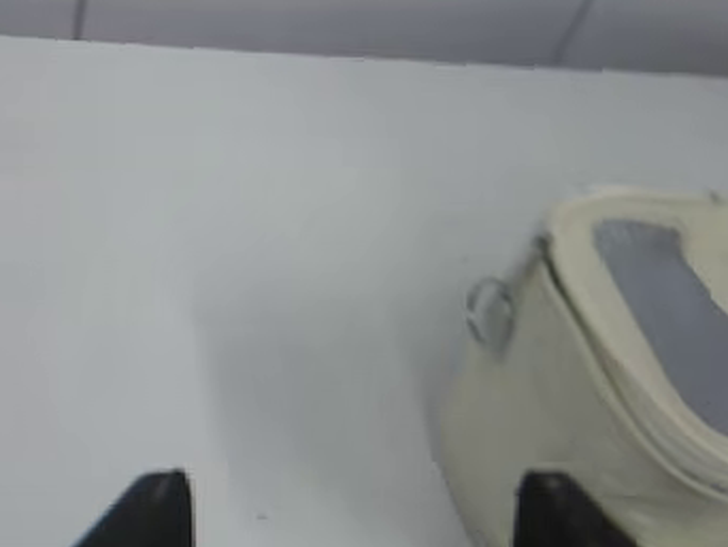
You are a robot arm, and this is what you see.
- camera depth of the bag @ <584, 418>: 38.1 cm.
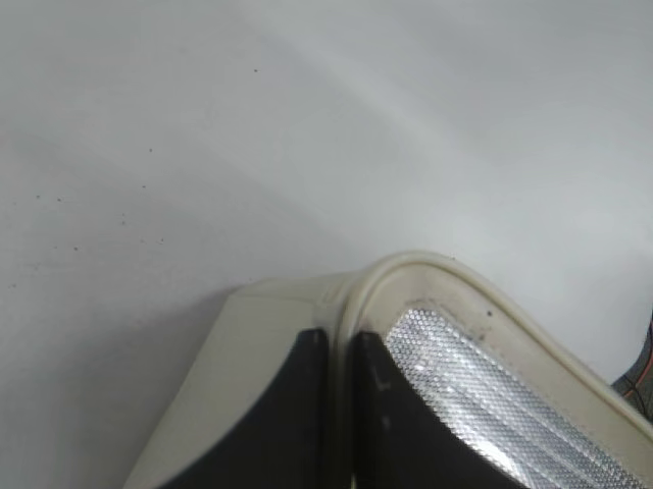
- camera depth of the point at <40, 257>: 24.8 cm.
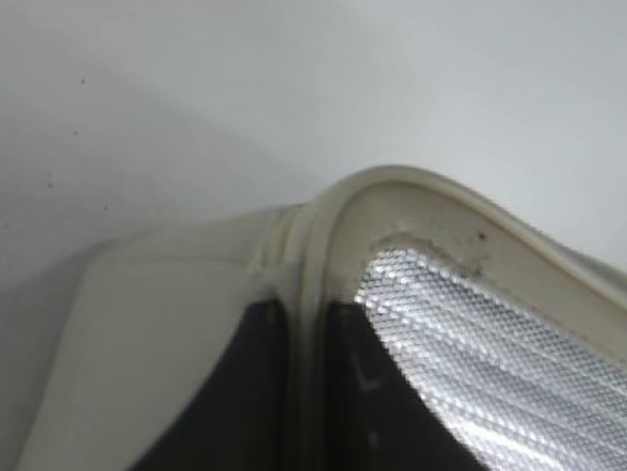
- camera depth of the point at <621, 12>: 38.1 cm.
